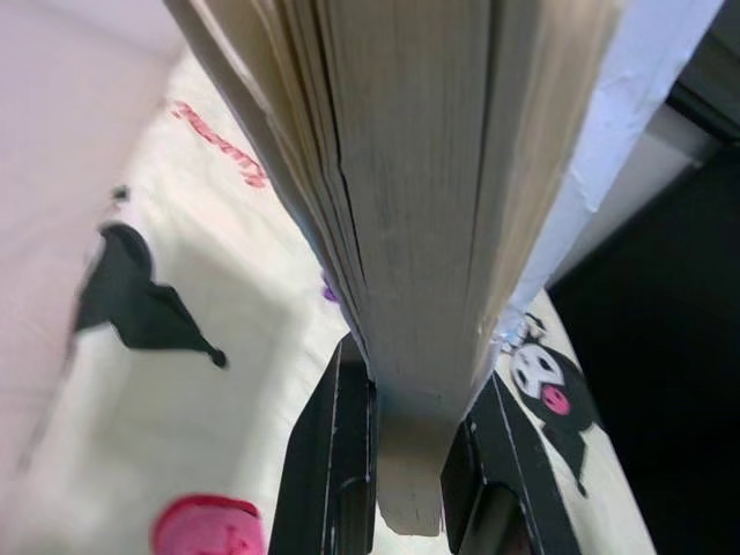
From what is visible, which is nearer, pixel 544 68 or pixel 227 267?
pixel 544 68

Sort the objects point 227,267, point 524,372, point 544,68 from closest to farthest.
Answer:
point 544,68 < point 227,267 < point 524,372

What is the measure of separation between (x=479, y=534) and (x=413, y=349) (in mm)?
32

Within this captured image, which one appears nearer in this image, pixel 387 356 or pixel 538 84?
pixel 538 84

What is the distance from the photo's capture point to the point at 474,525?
2.80 inches

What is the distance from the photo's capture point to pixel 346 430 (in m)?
0.071

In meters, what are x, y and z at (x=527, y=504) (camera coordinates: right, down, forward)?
(0.021, 0.031, 0.064)

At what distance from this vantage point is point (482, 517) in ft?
0.228

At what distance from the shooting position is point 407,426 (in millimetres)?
77

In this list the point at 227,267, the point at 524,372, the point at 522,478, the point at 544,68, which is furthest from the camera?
the point at 524,372

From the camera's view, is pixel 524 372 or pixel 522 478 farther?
pixel 524 372

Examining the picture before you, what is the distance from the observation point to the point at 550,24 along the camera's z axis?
0.042 m

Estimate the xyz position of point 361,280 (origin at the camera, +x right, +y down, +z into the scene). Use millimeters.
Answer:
(-1, 1, 61)

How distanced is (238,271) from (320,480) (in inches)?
15.02

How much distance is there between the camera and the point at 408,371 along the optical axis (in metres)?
0.067

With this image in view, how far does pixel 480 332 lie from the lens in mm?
60

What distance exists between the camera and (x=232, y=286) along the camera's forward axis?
1.377ft

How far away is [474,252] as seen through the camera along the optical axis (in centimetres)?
5.6

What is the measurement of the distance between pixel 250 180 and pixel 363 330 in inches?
20.45

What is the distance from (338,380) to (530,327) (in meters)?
0.683

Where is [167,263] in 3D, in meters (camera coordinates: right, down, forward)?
(-0.180, -0.008, 0.415)

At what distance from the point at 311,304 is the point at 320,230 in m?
0.394
